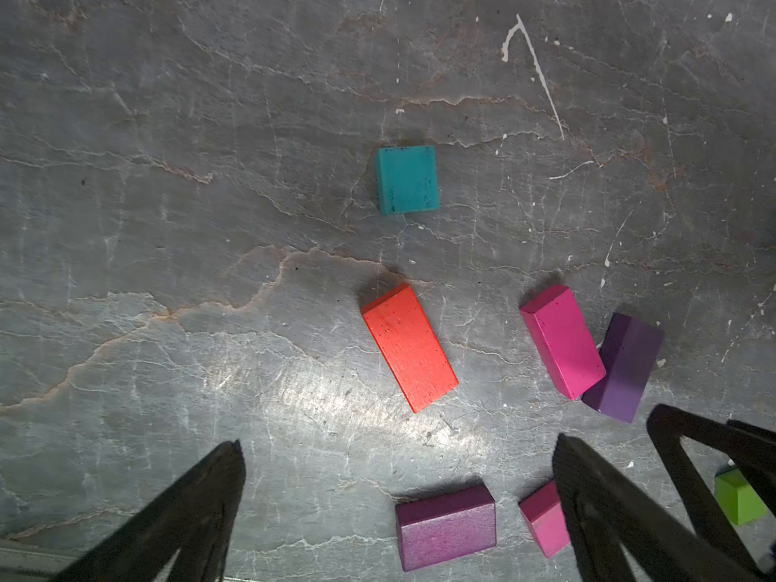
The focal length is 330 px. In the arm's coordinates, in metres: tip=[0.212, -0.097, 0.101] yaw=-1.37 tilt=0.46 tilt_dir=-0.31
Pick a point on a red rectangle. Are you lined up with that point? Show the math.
Red rectangle: pixel (409, 347)
Where the gripper would land: (361, 362)
Gap right in the image ≈ 0.024 m
Gap up in the image ≈ 0.011 m
Image right, in the arm's axes = (cos(yaw), sin(yaw)) = (cos(-1.37), sin(-1.37)) = (0.199, -0.980)
Image up, in the arm's axes = (-sin(yaw), cos(yaw)) = (0.980, 0.199)
Move = gap right × image right + gap up × image up = 0.024 × (0.199, -0.980) + 0.011 × (0.980, 0.199) = (0.016, -0.021) m
New position = tip + move = (0.212, -0.097) + (0.016, -0.021) = (0.228, -0.118) m
Distance to move = √(0.016² + (-0.021)²) = 0.026 m
Lined up (within 0.02 m)? 0.026 ≥ 0.02, so no
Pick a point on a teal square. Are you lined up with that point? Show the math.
Teal square: pixel (407, 178)
Where the gripper would land: (361, 362)
Gap right in the image ≈ 0.022 m
Gap up in the image ≈ 0.092 m
Image right, in the arm's axes = (cos(yaw), sin(yaw)) = (cos(-1.37), sin(-1.37)) = (0.199, -0.980)
Image up, in the arm's axes = (-sin(yaw), cos(yaw)) = (0.980, 0.199)
Move = gap right × image right + gap up × image up = 0.022 × (0.199, -0.980) + 0.092 × (0.980, 0.199) = (0.095, -0.003) m
New position = tip + move = (0.212, -0.097) + (0.095, -0.003) = (0.307, -0.100) m
Distance to move = √(0.095² + (-0.003)²) = 0.095 m
Lined up (within 0.02 m)? 0.095 ≥ 0.02, so no
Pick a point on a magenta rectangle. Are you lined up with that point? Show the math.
Magenta rectangle: pixel (562, 340)
Where the gripper would land: (361, 362)
Gap right in the image ≈ 0.117 m
Gap up in the image ≈ 0.009 m
Image right, in the arm's axes = (cos(yaw), sin(yaw)) = (cos(-1.37), sin(-1.37)) = (0.199, -0.980)
Image up, in the arm's axes = (-sin(yaw), cos(yaw)) = (0.980, 0.199)
Move = gap right × image right + gap up × image up = 0.117 × (0.199, -0.980) + 0.009 × (0.980, 0.199) = (0.032, -0.113) m
New position = tip + move = (0.212, -0.097) + (0.032, -0.113) = (0.244, -0.210) m
Distance to move = √(0.032² + (-0.113)²) = 0.117 m
Lined up (within 0.02 m)? 0.117 ≥ 0.02, so no
